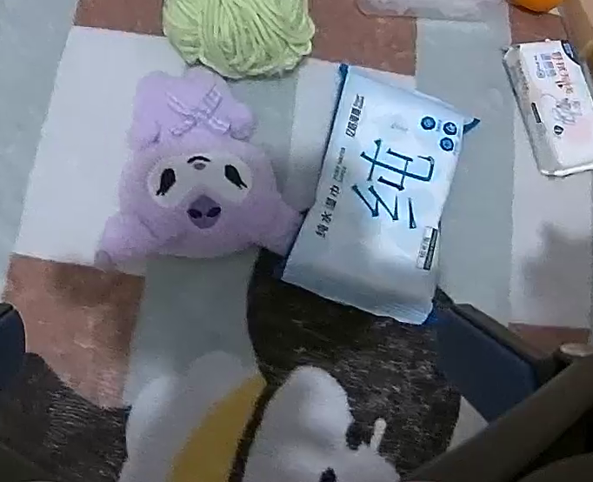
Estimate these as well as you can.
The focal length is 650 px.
What's the depth to the small tissue pack at (x=559, y=106)?
350mm
What's the camera's distance to the blue wet-wipe pack at (x=385, y=197)?
327mm
Is the point at (x=88, y=262) out past 560mm from the camera? True or false?
false
